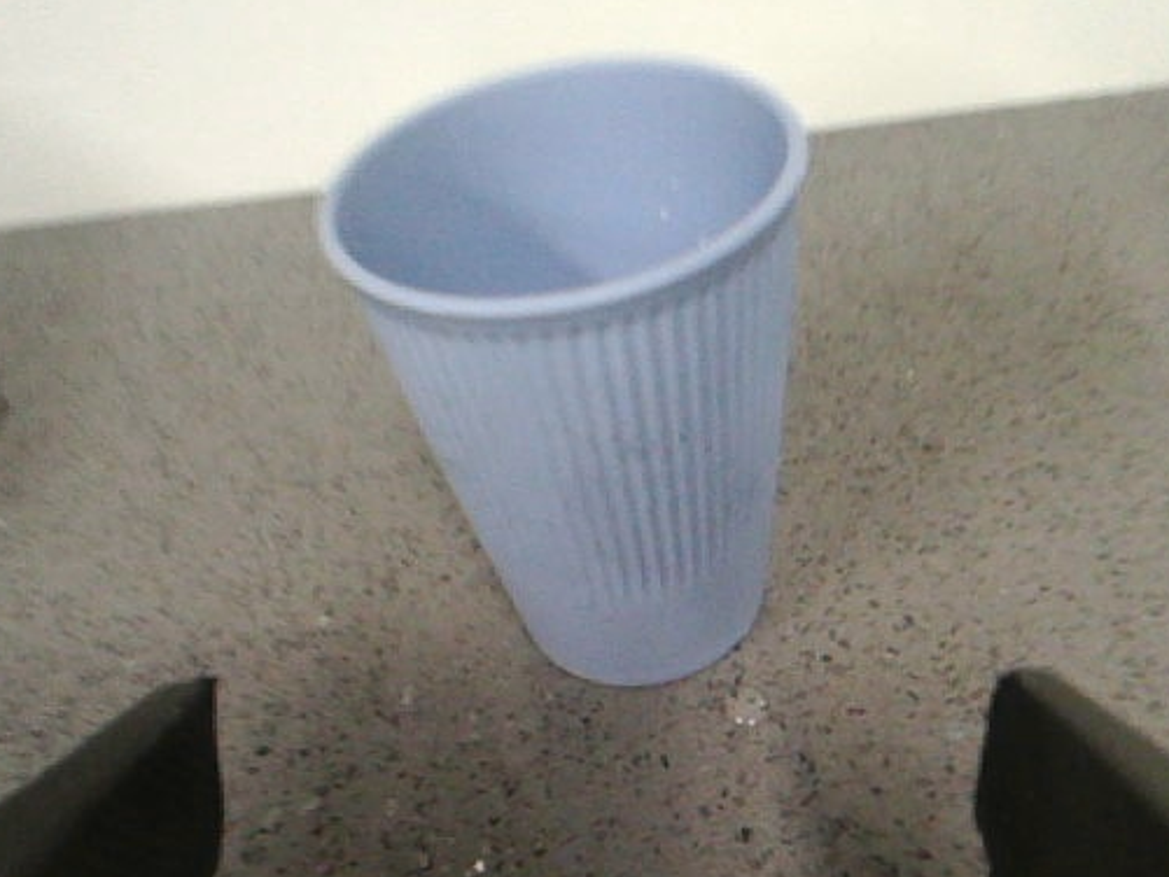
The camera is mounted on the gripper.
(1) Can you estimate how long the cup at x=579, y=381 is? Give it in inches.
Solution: At its longest, the cup at x=579, y=381 measures roughly 4.3in.
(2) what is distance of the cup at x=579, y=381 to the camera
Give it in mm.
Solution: The distance from the camera to the cup at x=579, y=381 is 172mm.
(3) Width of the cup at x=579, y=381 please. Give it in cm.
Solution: Width-wise, the cup at x=579, y=381 comes in at 7.0cm.
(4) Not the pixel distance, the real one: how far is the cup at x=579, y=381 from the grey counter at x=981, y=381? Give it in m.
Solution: Going straight from the cup at x=579, y=381 to the grey counter at x=981, y=381 covers 0.163m.
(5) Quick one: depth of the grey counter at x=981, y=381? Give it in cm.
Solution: The grey counter at x=981, y=381 is at a depth of 30.0cm.
